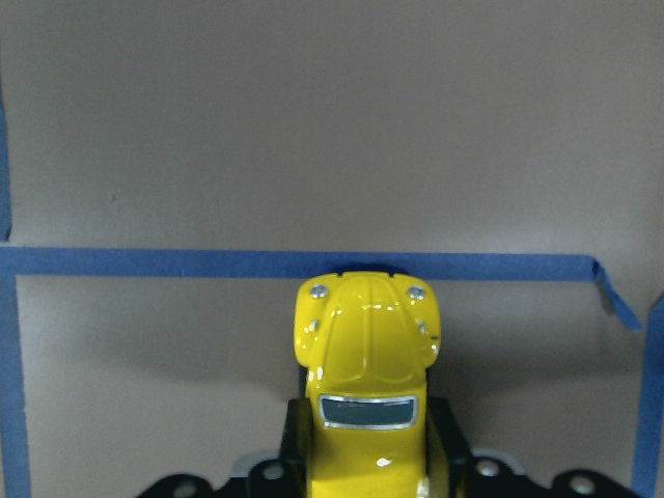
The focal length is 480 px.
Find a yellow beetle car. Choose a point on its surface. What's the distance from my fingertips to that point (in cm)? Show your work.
Where the fingertips would meet: pixel (371, 423), depth ≈ 16.0 cm
Yellow beetle car: pixel (367, 326), depth ≈ 14.9 cm
Forward = object depth − fingertip depth = 14.9 − 16.0 = -1.1 cm
Right of the fingertips ≈ -0.2 cm
Down from the fingertips ≈ -3.4 cm
Distance = √(forward² + right² + down²) = √((-1.1)² + (-0.2)² + (-3.4)²) = 3.6 cm
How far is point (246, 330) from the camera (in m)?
0.180
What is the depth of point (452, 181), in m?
0.175
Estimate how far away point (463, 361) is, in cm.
18.4
